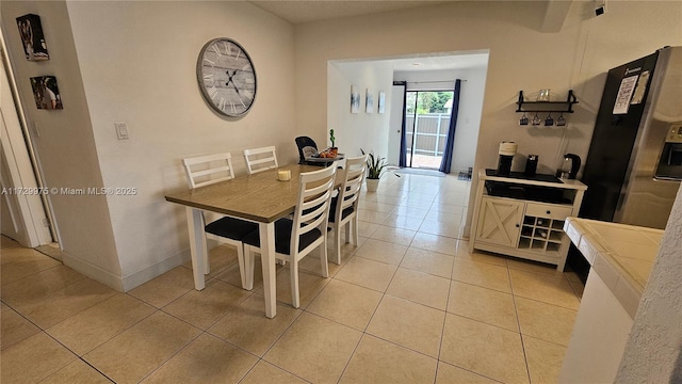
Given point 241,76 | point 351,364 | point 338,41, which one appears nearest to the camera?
point 351,364

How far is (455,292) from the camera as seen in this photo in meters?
2.15

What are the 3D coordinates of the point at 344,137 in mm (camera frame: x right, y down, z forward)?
(58, -857, 4410)

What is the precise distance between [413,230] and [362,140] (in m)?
2.41

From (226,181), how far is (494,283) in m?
2.35

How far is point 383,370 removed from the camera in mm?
1500

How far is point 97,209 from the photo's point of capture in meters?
2.02

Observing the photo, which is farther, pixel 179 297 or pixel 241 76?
pixel 241 76

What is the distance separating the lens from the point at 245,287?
215 centimetres

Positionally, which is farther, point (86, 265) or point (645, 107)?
point (86, 265)

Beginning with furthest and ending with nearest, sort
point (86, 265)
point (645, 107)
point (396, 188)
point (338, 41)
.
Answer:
point (396, 188), point (338, 41), point (86, 265), point (645, 107)

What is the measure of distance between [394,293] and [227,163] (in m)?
1.81

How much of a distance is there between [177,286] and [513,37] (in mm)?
3587

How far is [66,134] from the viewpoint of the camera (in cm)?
195

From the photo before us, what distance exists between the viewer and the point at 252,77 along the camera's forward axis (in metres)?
2.98

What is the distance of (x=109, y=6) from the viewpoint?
1.81 meters

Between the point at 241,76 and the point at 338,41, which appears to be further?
the point at 338,41

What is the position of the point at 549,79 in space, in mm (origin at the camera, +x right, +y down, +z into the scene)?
(1885, -1017, 2555)

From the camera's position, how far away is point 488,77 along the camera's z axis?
9.03ft

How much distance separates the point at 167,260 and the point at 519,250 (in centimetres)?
309

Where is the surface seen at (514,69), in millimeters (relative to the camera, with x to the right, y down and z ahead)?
(1623, -1144, 2646)

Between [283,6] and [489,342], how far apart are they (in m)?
3.49

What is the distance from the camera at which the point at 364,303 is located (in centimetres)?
201
